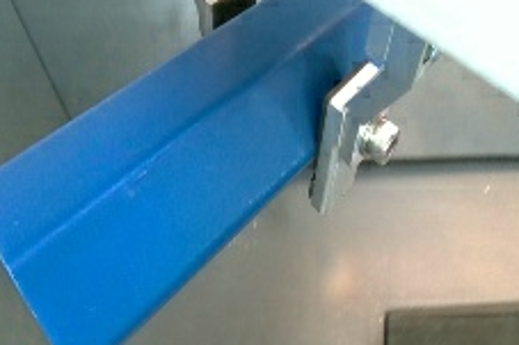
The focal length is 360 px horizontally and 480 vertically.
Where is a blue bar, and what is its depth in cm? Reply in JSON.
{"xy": [97, 225], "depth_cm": 9.4}
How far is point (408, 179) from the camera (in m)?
0.311
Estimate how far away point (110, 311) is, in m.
0.101
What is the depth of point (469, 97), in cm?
30.9
